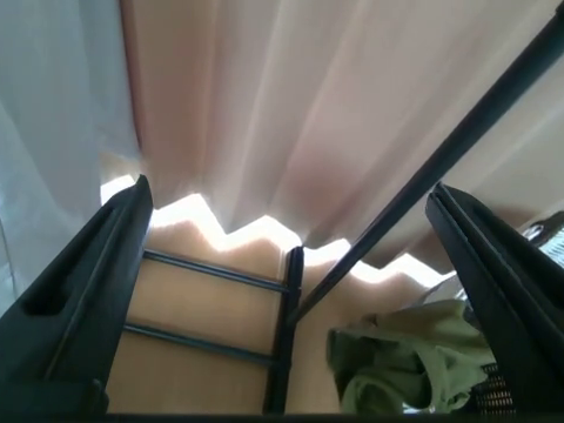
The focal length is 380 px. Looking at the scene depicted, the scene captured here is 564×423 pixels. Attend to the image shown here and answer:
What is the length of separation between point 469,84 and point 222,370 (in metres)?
0.662

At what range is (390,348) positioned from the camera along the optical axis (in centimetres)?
40.3

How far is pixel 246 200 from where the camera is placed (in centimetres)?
82.8

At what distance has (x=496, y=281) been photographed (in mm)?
103

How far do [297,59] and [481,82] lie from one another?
26.9cm

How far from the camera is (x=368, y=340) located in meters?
0.431

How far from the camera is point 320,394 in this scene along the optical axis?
31.00 inches

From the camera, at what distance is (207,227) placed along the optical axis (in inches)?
34.15

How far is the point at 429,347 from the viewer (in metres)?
0.371

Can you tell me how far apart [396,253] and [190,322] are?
50.3 cm

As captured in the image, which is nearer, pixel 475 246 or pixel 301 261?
pixel 475 246

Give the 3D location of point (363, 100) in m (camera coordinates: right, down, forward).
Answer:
(0.125, -0.171, 0.591)

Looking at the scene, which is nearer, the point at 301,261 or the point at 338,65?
the point at 338,65

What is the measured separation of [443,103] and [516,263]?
1.851ft

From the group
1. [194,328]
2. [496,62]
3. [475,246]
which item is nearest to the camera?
[475,246]

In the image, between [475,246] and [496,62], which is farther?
[496,62]

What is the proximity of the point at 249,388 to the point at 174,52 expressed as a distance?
0.623 m

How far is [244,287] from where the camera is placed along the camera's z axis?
828 mm

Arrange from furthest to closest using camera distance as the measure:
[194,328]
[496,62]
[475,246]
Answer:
[194,328] > [496,62] > [475,246]

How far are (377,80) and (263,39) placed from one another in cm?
17.6

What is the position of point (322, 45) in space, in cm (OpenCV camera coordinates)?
(5.4, -22.2, 51.1)

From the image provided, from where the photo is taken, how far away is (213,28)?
0.511 m

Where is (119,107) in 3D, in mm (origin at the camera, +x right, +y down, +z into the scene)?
(-260, -166, 594)
